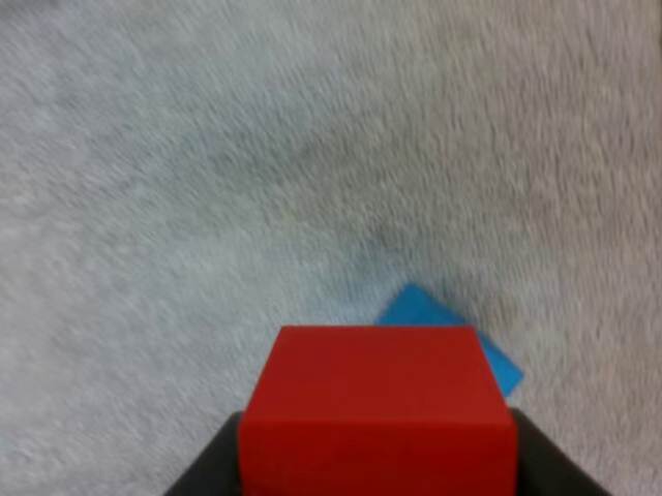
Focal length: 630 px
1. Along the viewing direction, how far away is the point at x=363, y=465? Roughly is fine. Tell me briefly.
87 mm, roughly.
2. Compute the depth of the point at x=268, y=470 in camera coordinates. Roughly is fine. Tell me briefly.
About 88 mm from the camera.
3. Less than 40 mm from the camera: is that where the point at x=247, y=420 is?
No.
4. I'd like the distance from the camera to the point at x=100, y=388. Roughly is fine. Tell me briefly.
I'd say 240 mm.
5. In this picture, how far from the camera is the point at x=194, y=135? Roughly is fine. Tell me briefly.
Estimated at 212 mm.
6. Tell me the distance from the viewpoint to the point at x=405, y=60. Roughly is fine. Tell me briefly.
210 mm or so.
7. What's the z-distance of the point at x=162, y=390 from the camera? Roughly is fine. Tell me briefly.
Roughly 235 mm.
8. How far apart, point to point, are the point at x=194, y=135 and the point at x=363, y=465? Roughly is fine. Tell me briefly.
Estimated: 152 mm.
